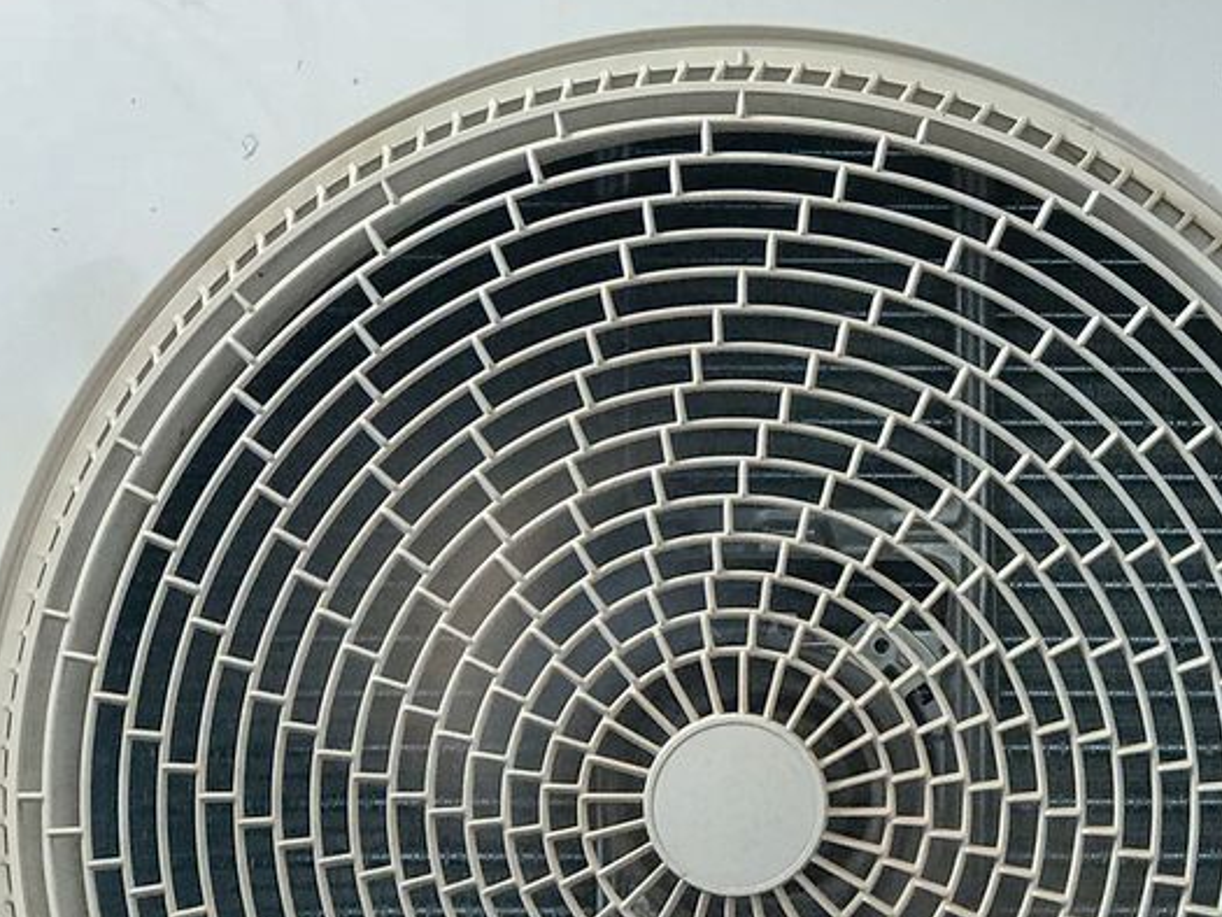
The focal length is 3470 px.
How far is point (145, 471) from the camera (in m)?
1.154
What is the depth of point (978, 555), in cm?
114.3
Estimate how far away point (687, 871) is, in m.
1.121
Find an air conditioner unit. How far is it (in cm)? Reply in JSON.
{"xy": [1120, 752], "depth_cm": 113.9}
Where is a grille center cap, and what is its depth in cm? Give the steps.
Location: (736, 806)
Edge pixels: (669, 745), (801, 862)
Apparent size = √((801 - 669)² + (862 - 745)²) = 176 px
True size ≈ 5.7 cm
Distance = focal length × true size / apparent size = 3470 × 5.7 / 176 = 112.4 cm
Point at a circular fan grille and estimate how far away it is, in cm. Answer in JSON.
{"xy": [734, 790], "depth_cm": 112.1}
